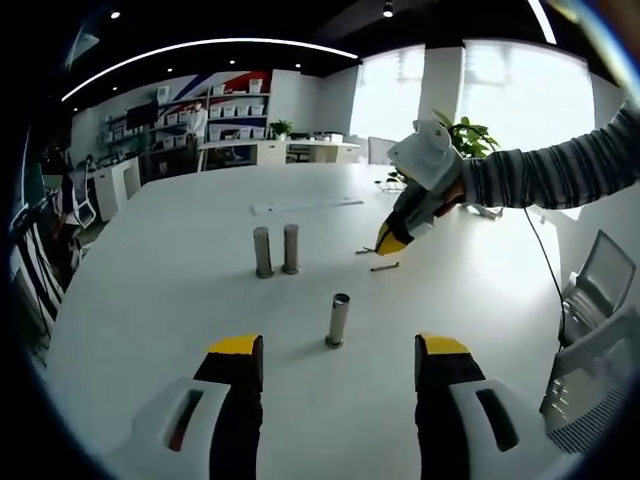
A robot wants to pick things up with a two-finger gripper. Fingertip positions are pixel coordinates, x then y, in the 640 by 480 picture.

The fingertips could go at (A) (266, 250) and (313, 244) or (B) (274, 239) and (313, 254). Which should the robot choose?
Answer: B

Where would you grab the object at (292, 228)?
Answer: [[275, 248], [305, 248]]

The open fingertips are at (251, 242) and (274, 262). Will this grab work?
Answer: Yes

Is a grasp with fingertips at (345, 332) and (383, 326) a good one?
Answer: No

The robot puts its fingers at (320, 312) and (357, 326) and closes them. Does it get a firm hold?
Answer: Yes

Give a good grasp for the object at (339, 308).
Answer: [[318, 316], [356, 327]]

